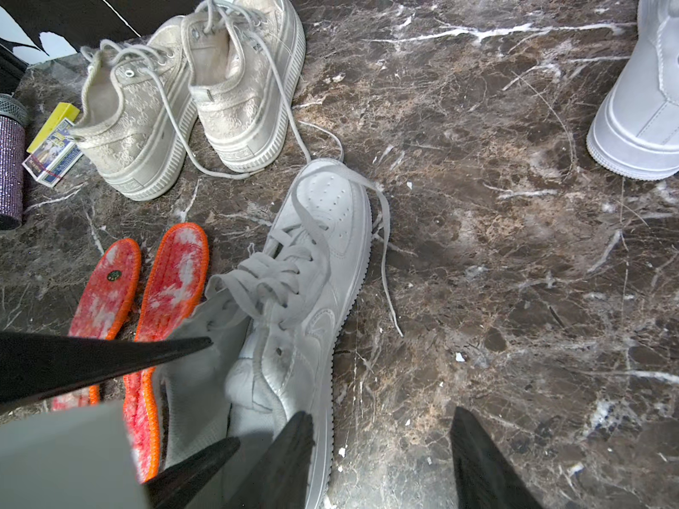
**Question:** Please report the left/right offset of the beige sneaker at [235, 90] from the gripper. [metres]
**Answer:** left: 0.14

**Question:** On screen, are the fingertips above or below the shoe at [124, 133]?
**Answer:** below

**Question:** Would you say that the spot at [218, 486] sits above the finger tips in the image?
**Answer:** no

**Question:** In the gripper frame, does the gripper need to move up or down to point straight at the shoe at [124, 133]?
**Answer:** up

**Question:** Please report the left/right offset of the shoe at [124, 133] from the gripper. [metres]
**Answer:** left: 0.27

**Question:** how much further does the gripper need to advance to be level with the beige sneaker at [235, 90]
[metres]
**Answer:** 0.26

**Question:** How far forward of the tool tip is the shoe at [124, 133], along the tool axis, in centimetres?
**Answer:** 27

